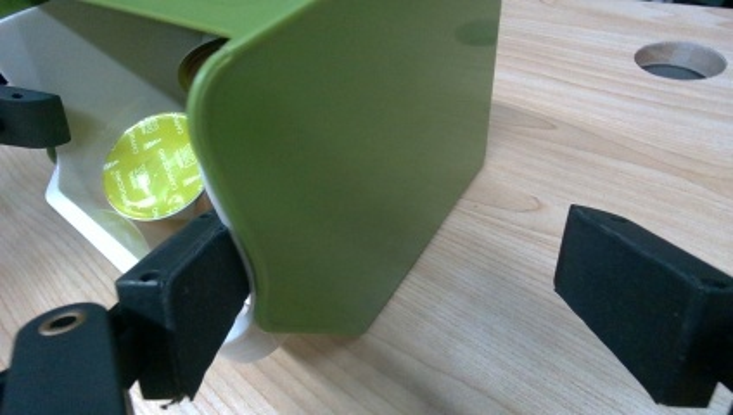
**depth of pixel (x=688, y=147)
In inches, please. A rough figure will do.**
Roughly 8 inches

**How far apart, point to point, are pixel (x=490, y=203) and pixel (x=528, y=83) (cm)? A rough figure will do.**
Roughly 11 centimeters

